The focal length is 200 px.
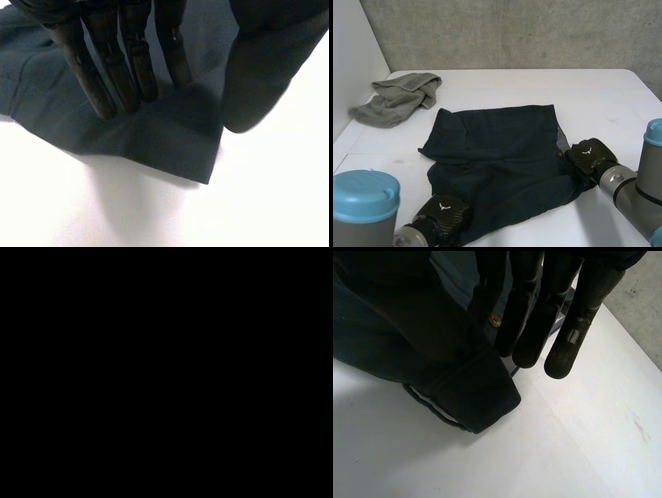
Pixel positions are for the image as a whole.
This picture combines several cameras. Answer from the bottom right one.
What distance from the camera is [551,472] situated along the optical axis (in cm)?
17.8

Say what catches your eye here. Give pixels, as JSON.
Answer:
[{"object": "waistband", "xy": [462, 389]}, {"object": "small brass button", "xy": [495, 320]}]

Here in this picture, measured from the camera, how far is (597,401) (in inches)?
11.20

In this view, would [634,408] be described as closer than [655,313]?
Yes

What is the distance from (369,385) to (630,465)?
29.8 cm

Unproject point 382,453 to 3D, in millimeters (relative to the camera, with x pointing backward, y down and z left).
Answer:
(-119, 48, 67)

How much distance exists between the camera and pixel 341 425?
4.53 inches

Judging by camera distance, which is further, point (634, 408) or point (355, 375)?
point (634, 408)

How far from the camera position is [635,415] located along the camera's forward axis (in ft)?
1.090

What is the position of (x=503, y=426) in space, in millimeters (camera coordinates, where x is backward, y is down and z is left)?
(-175, 47, -7)

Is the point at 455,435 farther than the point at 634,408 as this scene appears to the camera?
No

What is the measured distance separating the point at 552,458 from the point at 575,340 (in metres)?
0.123

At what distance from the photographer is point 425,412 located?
0.475 feet

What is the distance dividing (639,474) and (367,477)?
29.4 cm

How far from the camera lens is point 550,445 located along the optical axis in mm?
194

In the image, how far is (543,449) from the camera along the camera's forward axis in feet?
0.611

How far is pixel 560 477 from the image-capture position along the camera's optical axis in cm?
18.1

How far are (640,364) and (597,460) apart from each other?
0.399m
